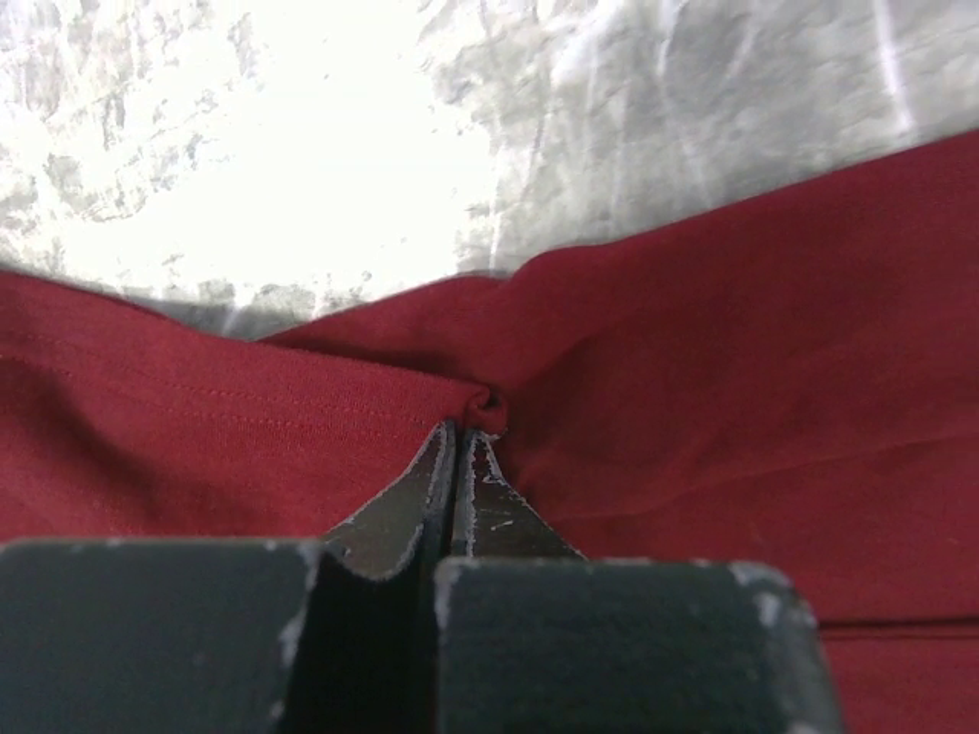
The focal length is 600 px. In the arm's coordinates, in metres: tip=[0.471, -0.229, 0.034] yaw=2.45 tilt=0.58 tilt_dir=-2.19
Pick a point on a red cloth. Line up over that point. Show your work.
Red cloth: at (487, 407)
Where the gripper would land: (467, 425)
Offset right in the picture ~ 0.006 m
Offset up in the picture ~ 0.006 m
Picture right, in the arm's axes = (cos(yaw), sin(yaw)) = (cos(2.45), sin(2.45)) = (-0.770, 0.638)
Picture up, in the arm's axes = (-sin(yaw), cos(yaw)) = (-0.638, -0.770)
Move = offset right * picture right + offset up * picture up = 0.006 * (-0.770, 0.638) + 0.006 * (-0.638, -0.770) = (-0.008, -0.001) m
Goal = tip + move = (0.471, -0.229) + (-0.008, -0.001) = (0.463, -0.230) m
Length of the move = sqrt((-0.008)**2 + (-0.001)**2) = 0.008 m
Already lined up (within 0.02 m)? 0.008 < 0.02, so yes
